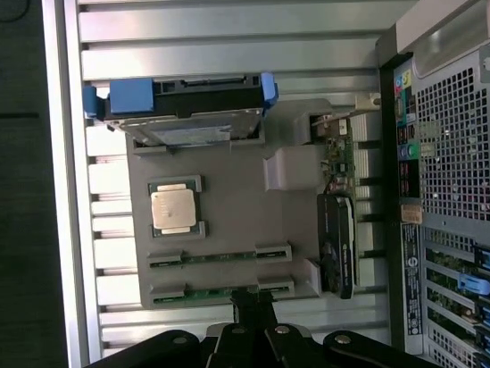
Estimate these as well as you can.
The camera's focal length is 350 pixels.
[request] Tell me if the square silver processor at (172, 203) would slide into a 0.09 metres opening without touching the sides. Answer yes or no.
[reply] yes
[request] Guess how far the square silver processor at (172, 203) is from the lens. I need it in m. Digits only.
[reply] 0.353
